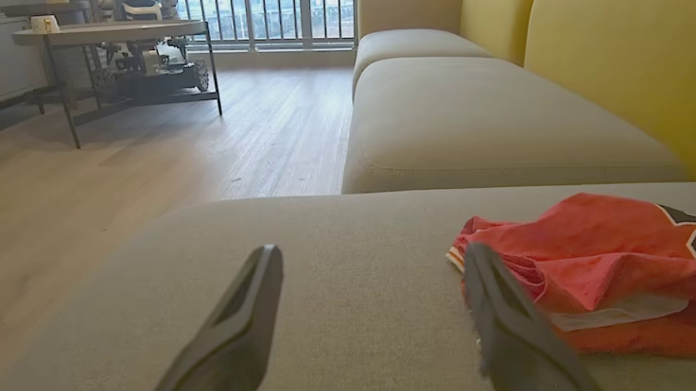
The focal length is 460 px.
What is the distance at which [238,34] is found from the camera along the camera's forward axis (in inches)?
157.81

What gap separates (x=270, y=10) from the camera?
3934 millimetres

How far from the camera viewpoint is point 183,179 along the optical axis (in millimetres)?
1622

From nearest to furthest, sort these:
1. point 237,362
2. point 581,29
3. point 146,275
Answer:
point 237,362, point 146,275, point 581,29

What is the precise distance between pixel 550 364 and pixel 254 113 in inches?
97.96

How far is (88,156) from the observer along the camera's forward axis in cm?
188.1

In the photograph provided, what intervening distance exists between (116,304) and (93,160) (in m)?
1.684

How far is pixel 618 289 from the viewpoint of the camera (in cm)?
26.2

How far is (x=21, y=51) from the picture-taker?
7.861 ft

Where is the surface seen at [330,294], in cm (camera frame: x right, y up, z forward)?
(-1.3, -7.5, 35.1)

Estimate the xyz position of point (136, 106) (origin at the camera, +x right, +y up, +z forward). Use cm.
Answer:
(-115.8, 49.0, 261.4)

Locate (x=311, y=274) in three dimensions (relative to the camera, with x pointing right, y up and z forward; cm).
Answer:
(-2.9, -6.5, 37.8)

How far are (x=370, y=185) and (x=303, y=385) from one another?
49.4cm

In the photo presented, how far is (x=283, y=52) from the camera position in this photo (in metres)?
3.925

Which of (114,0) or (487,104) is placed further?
(114,0)

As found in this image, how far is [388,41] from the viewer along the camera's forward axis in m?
2.242

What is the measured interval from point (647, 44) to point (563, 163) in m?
0.419

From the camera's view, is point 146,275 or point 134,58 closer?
point 146,275

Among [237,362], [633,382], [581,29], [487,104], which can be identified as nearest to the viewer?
[237,362]

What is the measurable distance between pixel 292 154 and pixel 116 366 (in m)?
1.556

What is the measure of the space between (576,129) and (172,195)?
1.196m

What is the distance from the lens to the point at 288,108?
2569 mm

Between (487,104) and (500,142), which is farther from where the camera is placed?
(487,104)
